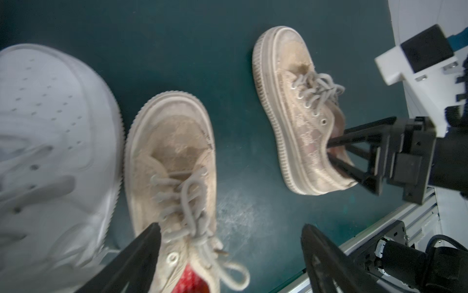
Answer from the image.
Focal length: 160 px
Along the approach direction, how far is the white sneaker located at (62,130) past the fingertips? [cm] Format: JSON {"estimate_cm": 5.2}
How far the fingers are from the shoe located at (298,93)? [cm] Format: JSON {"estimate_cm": 19.6}
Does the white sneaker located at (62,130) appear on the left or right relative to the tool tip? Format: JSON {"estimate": "left"}
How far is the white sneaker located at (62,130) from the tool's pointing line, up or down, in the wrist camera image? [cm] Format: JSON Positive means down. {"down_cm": -4.0}
